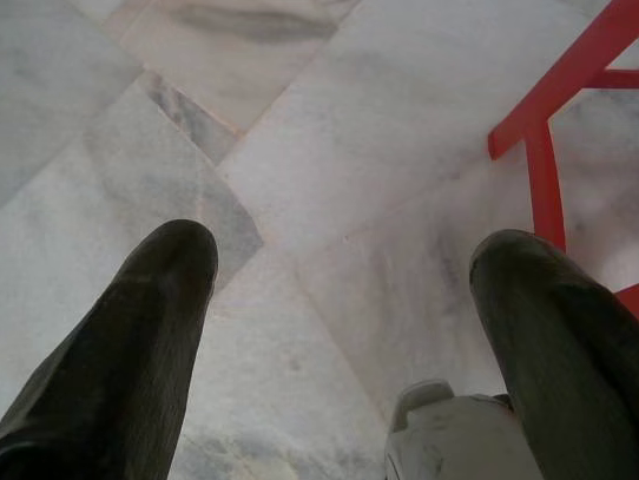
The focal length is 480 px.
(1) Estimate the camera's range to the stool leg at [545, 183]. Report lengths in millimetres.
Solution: 486 millimetres.
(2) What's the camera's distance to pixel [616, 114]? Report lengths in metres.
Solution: 0.64 metres.
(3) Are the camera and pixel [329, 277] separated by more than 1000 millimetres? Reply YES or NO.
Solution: NO.
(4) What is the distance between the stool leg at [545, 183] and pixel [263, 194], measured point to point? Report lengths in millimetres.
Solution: 343 millimetres.
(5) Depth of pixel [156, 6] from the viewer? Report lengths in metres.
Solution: 0.76 metres.
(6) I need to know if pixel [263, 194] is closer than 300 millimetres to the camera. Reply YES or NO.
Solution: NO.
